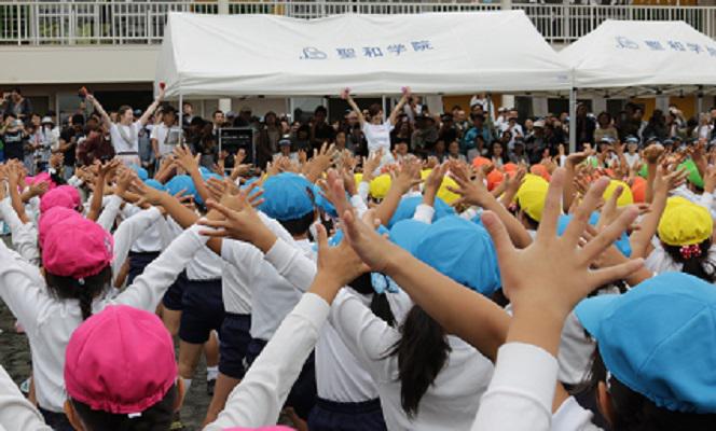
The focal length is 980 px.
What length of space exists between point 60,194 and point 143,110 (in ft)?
61.4

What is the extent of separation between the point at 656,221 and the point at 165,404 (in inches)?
100

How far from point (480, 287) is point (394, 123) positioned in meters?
12.5

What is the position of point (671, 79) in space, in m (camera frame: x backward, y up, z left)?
(-15.10, 2.11, -4.85)

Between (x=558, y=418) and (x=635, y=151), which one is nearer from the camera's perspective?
(x=558, y=418)

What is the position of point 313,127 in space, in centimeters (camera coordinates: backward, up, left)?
(-1653, 149, 76)

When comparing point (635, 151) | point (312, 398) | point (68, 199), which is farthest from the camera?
point (635, 151)

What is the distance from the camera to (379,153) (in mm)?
9016

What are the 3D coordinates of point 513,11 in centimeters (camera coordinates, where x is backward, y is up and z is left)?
(-1553, 325, -248)

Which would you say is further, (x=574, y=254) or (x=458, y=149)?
(x=458, y=149)

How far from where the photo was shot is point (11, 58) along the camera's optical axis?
78.3 feet

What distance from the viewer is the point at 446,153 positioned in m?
16.6

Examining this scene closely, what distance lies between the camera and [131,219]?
5113 mm

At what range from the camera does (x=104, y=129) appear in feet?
55.5

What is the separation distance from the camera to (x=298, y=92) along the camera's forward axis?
1305 cm

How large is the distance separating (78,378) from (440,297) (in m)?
0.84

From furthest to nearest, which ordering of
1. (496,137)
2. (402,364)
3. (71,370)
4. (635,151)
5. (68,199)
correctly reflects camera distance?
1. (496,137)
2. (635,151)
3. (68,199)
4. (402,364)
5. (71,370)

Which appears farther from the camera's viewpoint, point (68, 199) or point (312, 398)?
point (68, 199)

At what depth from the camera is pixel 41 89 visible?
82.2 ft

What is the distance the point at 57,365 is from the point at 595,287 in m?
2.64

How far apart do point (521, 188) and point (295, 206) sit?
4.90ft

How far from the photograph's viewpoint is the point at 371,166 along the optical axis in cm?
807

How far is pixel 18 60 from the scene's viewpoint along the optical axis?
2386cm
